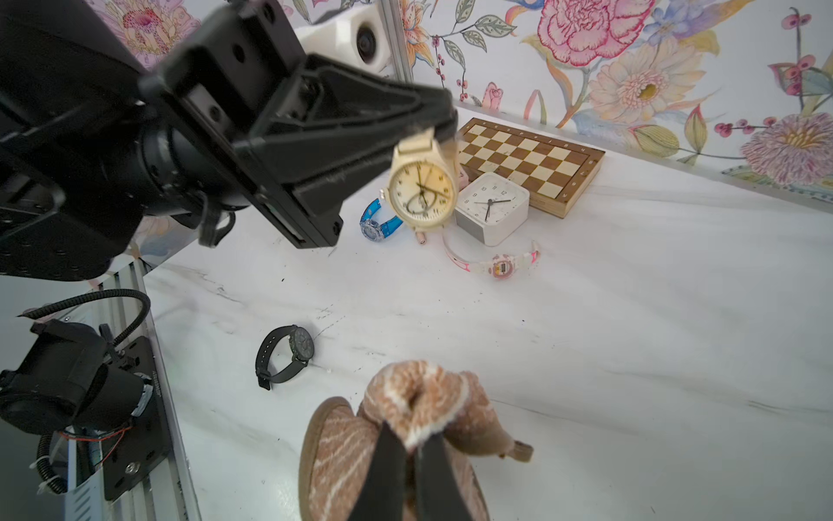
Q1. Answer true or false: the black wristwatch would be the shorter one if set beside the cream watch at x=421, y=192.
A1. false

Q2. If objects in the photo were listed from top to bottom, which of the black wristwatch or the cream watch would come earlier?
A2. the cream watch

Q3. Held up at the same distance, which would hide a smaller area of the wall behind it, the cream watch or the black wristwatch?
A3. the cream watch

